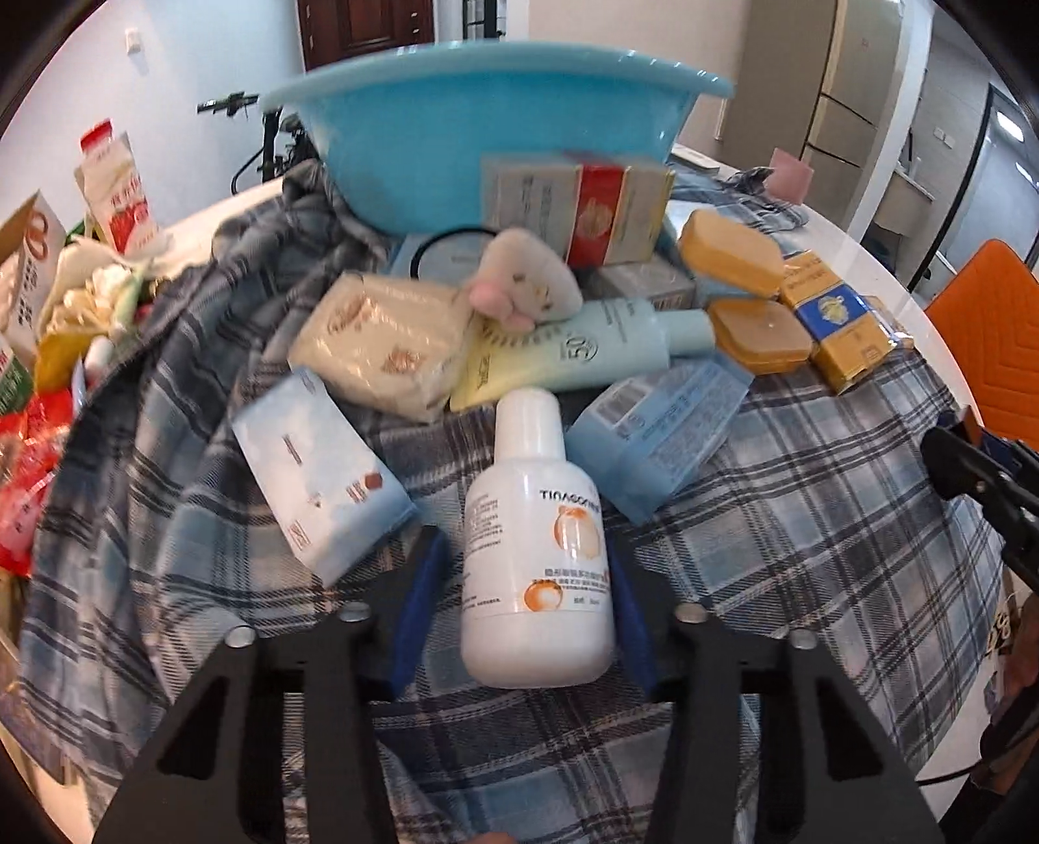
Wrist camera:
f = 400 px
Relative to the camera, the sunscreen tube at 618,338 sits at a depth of 149 mm.
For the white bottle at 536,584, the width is 35 mm.
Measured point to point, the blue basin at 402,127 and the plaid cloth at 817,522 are 243 mm apart.
